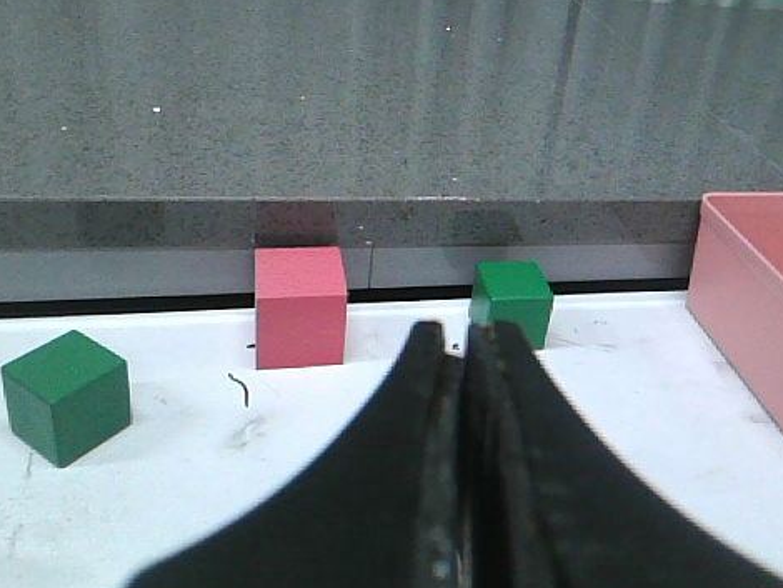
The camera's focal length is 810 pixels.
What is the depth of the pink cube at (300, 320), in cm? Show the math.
Actual span ≈ 8.1 cm
Edge pixels: (299, 249), (302, 366)
Span in pixels = sqrt((302 - 299)^2 + (366 - 249)^2) = 117 px
Distance = focal length * actual span / span in pixels = 810 * 8.1 / 117 = 56.1 cm
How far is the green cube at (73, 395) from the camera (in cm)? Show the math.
Actual span ≈ 7.4 cm
Edge pixels: (10, 427), (125, 369)
Span in pixels = sqrt((125 - 10)^2 + (427 - 369)^2) = 129 px
Distance = focal length * actual span / span in pixels = 810 * 7.4 / 129 = 46.5 cm
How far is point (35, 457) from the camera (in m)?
0.47
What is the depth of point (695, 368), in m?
0.62
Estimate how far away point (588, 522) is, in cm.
6.9
